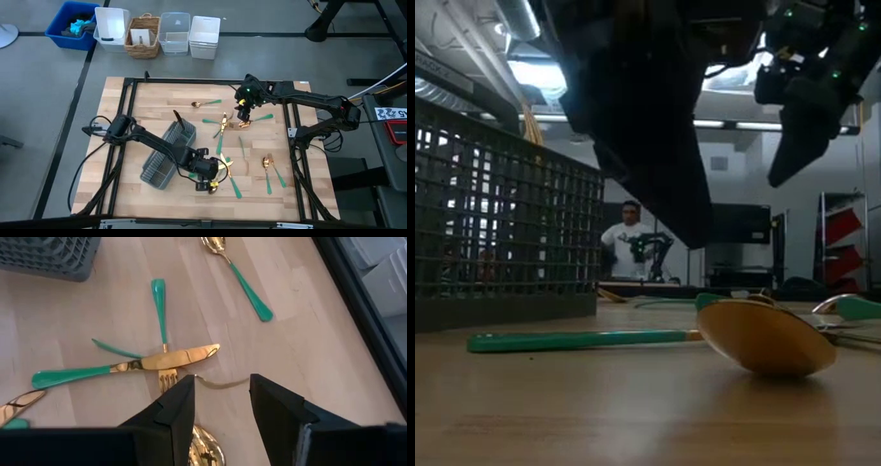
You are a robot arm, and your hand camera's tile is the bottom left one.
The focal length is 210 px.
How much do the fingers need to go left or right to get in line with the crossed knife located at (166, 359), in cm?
Left 5.3 cm.
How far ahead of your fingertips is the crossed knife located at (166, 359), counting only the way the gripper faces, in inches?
5.1 in.
